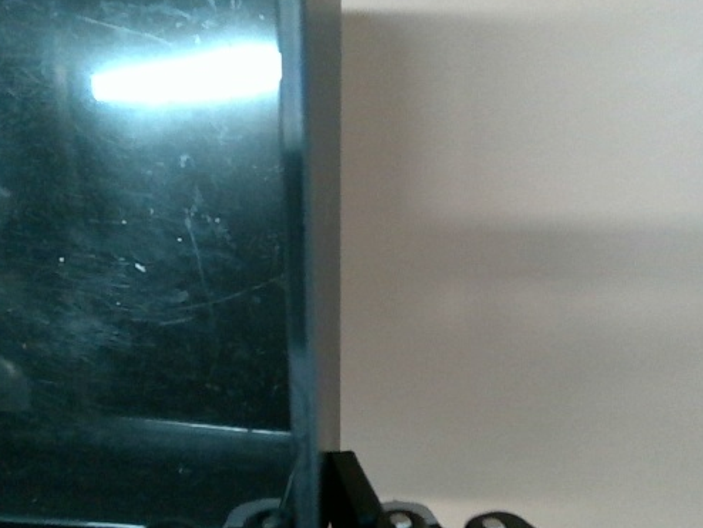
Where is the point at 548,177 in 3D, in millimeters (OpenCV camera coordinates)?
(100, -44, 276)

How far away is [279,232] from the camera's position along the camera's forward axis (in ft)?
0.65

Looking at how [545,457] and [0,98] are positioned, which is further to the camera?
[545,457]

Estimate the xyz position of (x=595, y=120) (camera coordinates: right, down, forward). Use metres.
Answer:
(0.121, -0.071, 0.268)

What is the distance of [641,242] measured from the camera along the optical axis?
28.0cm

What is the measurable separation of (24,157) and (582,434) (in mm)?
303

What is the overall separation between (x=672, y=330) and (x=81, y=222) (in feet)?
0.95

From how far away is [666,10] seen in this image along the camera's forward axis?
25.5cm

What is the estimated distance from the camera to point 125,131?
19.6cm

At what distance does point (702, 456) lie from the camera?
30.4 cm

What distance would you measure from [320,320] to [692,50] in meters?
0.24

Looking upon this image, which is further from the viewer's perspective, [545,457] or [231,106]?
[545,457]

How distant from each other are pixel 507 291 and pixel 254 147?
16.2cm

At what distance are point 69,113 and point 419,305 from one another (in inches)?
7.23

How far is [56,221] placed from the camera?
0.21 meters

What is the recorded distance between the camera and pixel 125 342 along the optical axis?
0.21m

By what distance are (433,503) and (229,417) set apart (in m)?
0.17

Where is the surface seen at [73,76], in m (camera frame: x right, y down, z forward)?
(-0.096, -0.065, 0.194)

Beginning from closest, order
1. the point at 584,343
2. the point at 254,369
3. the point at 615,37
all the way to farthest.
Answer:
the point at 254,369, the point at 615,37, the point at 584,343

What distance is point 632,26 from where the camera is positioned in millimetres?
258

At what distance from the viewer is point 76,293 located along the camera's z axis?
0.21m

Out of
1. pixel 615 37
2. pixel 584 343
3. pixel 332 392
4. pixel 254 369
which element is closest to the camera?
pixel 332 392

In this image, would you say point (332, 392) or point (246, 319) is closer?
point (332, 392)
